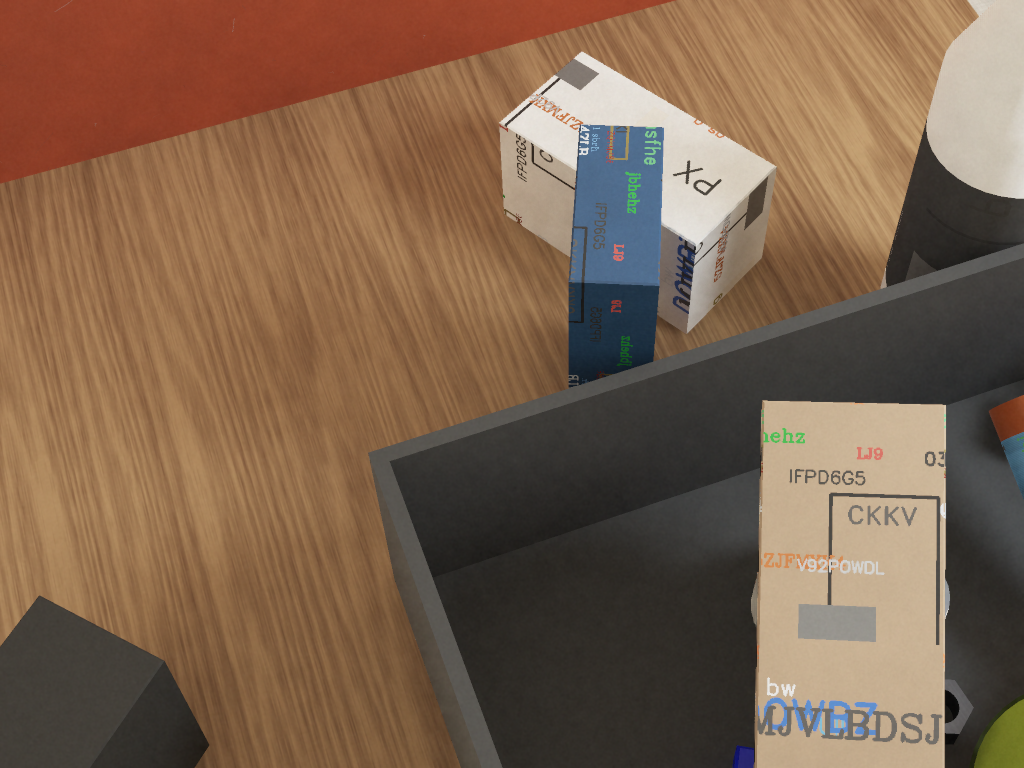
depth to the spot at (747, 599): 74.6 centimetres
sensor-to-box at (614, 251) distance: 65.3 centimetres
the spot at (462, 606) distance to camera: 74.8 centimetres
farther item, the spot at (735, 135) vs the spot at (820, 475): the spot at (735, 135)
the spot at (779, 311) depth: 84.3 centimetres
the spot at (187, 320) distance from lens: 85.1 centimetres
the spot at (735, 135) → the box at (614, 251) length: 28.9 centimetres
